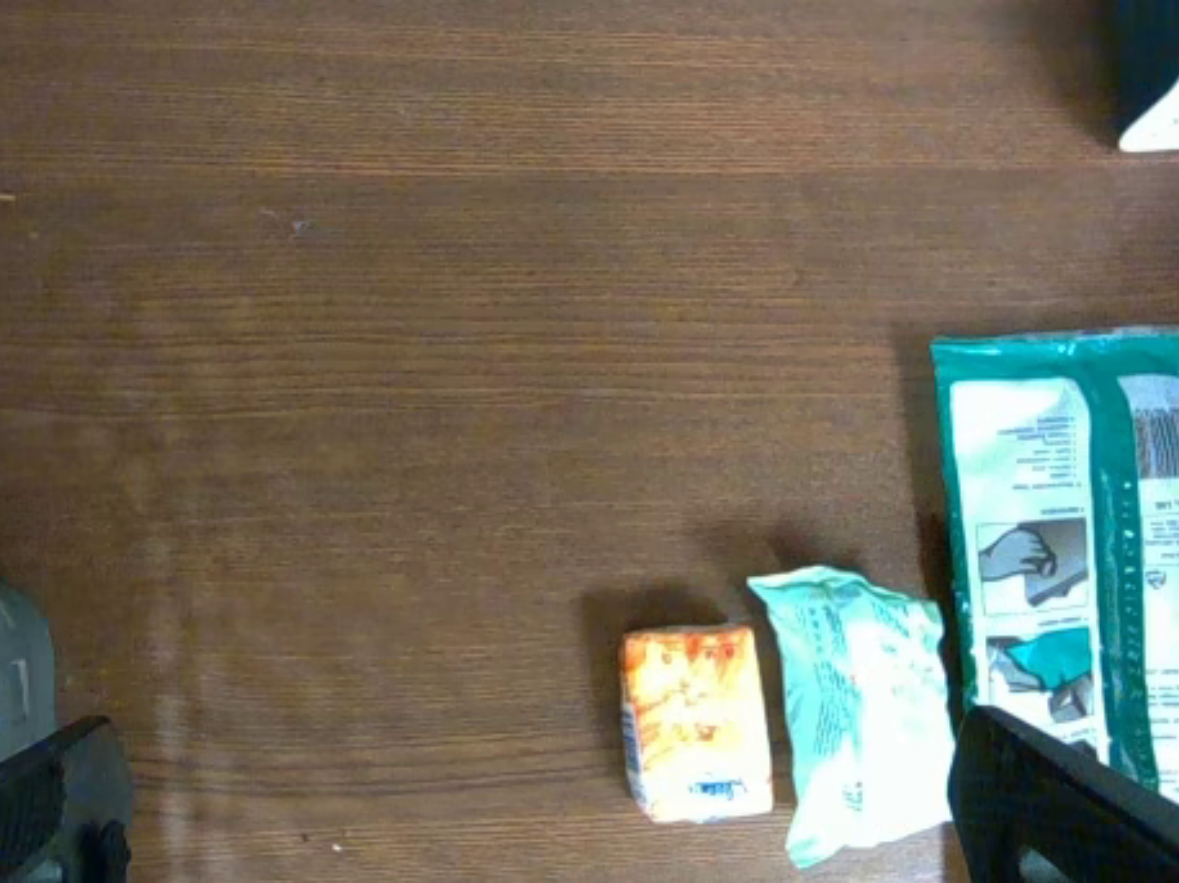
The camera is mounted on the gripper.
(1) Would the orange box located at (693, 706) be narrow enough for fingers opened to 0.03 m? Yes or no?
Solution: no
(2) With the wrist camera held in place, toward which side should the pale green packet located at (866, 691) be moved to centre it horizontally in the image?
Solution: left
